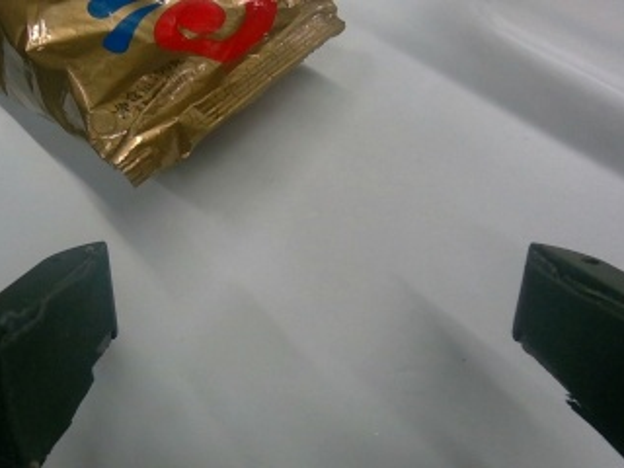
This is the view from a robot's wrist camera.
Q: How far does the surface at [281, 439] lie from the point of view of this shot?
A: 10.9 cm or so.
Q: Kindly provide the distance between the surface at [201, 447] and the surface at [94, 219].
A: Straight line: 8.0 cm.
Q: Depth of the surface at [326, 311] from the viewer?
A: It's about 12.6 cm away.
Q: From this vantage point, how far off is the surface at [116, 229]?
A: Roughly 13.4 cm.
